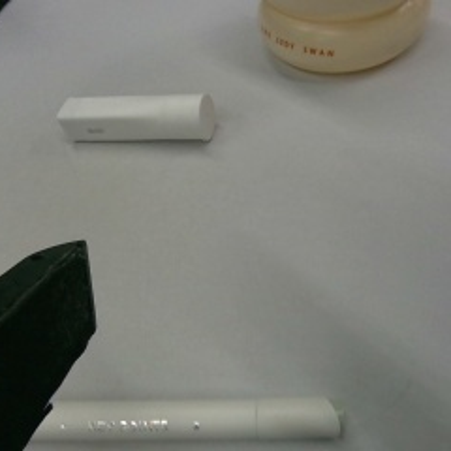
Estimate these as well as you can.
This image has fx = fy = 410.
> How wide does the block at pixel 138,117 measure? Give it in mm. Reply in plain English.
The block at pixel 138,117 has a width of 23 millimeters.
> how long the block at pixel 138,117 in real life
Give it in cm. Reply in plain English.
Based on the photo, the length of the block at pixel 138,117 is estimated at 9.1 centimeters.
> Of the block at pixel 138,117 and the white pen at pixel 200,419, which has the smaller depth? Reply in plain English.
The block at pixel 138,117 and the white pen at pixel 200,419 differ in depth, and the closer of them is the white pen.
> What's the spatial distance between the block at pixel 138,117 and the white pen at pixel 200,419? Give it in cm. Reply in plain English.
The Euclidean distance from the block at pixel 138,117 to the white pen at pixel 200,419 measures 15.6 centimeters.
